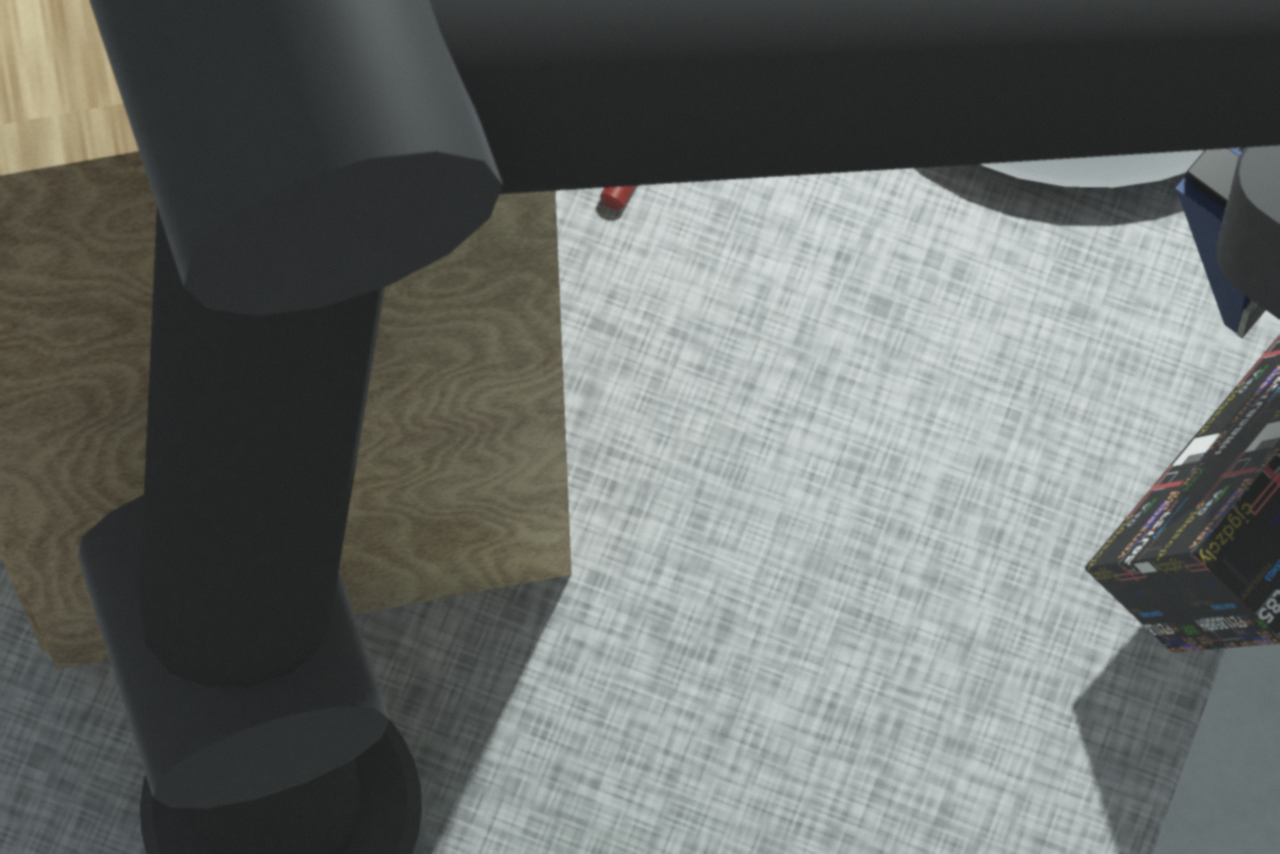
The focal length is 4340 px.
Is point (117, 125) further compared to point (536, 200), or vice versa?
point (536, 200)

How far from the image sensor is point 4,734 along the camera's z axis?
1.318 m

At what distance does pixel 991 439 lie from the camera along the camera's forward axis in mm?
1352

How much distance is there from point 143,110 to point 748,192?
22.72 inches

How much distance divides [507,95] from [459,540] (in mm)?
462

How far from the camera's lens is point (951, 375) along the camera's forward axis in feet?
4.460

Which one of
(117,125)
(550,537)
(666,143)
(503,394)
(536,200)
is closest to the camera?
(666,143)

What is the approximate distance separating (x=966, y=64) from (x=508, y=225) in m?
0.201

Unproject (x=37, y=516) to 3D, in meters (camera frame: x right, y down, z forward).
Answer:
(-0.166, 0.025, 1.199)

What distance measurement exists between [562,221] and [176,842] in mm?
242

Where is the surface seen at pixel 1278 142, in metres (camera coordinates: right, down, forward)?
(0.144, -0.064, 0.980)

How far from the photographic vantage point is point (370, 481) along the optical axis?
4.018 feet

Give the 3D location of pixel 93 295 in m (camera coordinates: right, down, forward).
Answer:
(-0.134, -0.032, 1.064)

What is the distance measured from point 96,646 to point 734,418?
0.210 m

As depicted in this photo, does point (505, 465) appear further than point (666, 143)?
Yes

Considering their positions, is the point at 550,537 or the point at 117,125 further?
the point at 550,537

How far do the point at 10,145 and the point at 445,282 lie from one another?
0.146m

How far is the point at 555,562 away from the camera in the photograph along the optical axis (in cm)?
132.3

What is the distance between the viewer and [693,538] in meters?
1.341

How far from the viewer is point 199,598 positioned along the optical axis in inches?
40.77

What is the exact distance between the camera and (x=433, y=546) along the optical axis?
128.7cm

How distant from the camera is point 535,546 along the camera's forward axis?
1305 mm

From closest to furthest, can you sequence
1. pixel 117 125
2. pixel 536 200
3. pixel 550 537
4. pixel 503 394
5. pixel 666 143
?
pixel 666 143 < pixel 117 125 < pixel 536 200 < pixel 503 394 < pixel 550 537
